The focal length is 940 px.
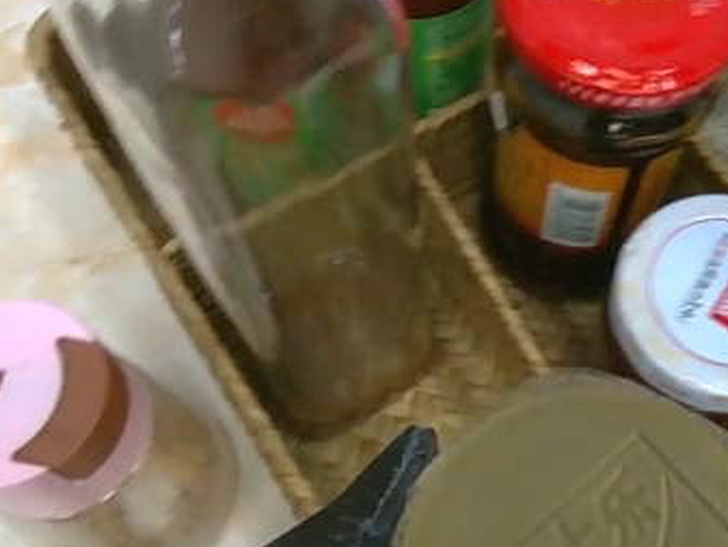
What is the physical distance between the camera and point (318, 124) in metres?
0.185

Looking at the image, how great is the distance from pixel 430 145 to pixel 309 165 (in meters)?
0.136

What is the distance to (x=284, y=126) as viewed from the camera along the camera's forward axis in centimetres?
18.1

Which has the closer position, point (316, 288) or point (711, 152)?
point (316, 288)

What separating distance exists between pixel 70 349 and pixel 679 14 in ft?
0.558

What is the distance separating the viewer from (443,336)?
34.3cm

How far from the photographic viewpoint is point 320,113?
0.183 m

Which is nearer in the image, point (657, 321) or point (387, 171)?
point (387, 171)

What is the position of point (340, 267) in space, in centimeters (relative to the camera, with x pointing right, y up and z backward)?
(-0.5, 0.1, -23.4)

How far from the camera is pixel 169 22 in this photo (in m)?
0.169

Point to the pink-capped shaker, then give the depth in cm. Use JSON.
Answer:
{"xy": [16, 420], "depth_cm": 23.2}

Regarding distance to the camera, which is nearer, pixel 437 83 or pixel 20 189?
pixel 437 83

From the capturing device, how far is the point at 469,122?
0.322m

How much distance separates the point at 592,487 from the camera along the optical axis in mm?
81

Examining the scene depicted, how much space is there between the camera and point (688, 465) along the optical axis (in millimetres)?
80

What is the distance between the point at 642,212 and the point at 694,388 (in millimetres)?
81

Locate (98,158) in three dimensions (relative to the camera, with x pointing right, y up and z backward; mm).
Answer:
(-80, 35, -318)

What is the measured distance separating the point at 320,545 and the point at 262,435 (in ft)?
0.576

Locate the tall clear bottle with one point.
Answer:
(243,96)
